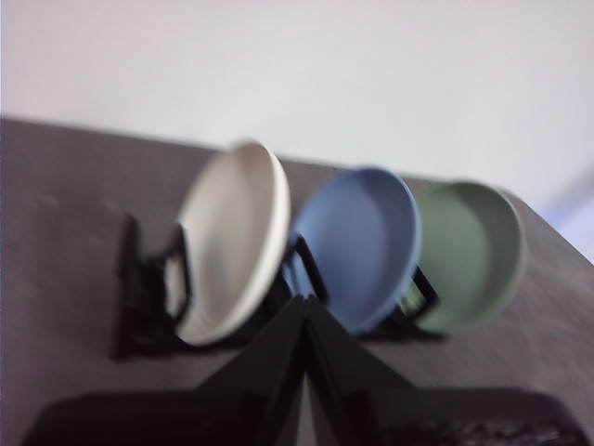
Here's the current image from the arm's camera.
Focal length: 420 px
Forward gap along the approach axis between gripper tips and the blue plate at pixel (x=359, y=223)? 362 millimetres
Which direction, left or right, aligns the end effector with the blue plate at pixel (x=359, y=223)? Right
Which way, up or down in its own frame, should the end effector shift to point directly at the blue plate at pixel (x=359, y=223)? Down
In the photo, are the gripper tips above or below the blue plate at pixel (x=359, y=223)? Below
